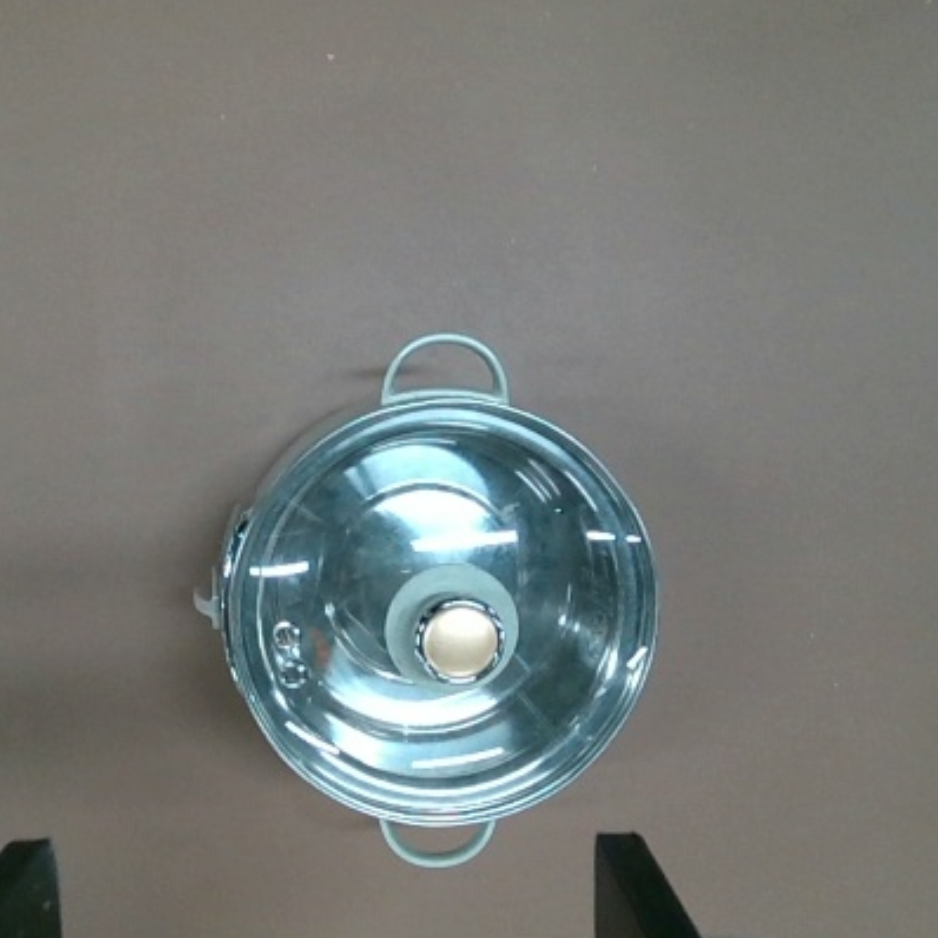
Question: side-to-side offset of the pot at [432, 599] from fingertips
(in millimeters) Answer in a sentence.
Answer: The side offset from the fingertips to the pot at [432, 599] works out to 36mm to the right.

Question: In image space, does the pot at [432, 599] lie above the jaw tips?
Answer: Yes.

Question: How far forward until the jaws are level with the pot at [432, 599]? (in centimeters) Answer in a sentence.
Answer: The along-axis distance from the fingertips to the pot at [432, 599] works out to 30.0cm.

